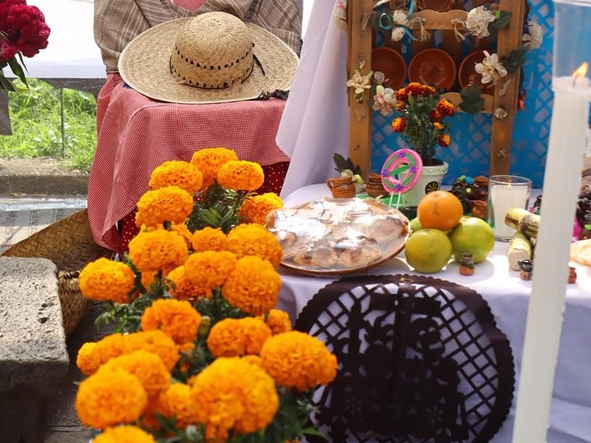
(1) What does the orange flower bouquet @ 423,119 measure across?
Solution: 0.15 metres
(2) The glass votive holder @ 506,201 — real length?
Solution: 0.11 metres
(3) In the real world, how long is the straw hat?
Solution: 0.42 metres
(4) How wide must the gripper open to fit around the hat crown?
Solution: 0.18 metres
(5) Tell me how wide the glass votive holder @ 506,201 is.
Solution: 0.07 metres
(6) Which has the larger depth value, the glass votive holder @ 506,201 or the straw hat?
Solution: the straw hat
